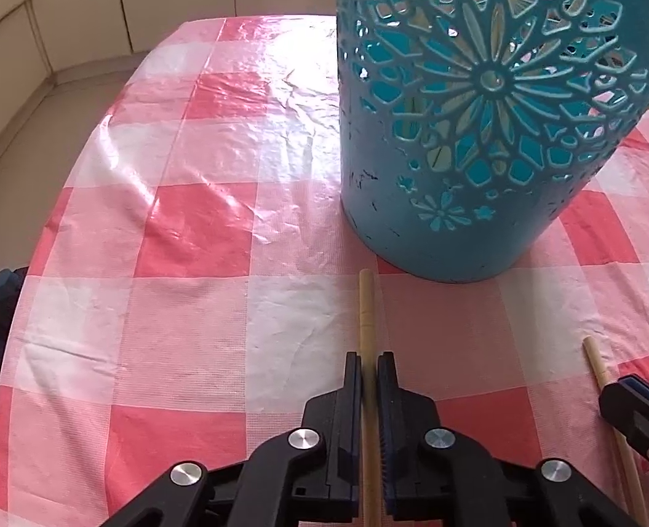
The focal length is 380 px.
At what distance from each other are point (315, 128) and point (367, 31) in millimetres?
127

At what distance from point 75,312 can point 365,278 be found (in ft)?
0.434

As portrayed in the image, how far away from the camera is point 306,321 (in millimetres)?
149

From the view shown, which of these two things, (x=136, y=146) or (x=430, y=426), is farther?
(x=136, y=146)

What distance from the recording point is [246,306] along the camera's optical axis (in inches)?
5.95

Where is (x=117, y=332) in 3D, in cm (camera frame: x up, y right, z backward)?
(-2.8, -8.8, -14.1)

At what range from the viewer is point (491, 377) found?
13.6cm

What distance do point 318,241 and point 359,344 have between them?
0.169 feet

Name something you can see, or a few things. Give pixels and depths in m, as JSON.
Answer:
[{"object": "wooden chopstick", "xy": [367, 324], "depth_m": 0.145}, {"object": "tall teal basket", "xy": [483, 103], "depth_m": 0.083}]

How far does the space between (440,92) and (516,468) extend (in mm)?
94

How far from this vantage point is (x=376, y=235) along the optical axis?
15.7 cm

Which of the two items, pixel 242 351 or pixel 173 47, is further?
pixel 173 47

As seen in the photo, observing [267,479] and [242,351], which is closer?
[267,479]

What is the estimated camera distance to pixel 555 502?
0.167 feet

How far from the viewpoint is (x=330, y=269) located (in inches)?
6.38

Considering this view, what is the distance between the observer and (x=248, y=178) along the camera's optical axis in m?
0.190

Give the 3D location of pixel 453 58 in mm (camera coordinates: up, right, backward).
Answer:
(49, 29, -77)

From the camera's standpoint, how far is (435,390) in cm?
13.4
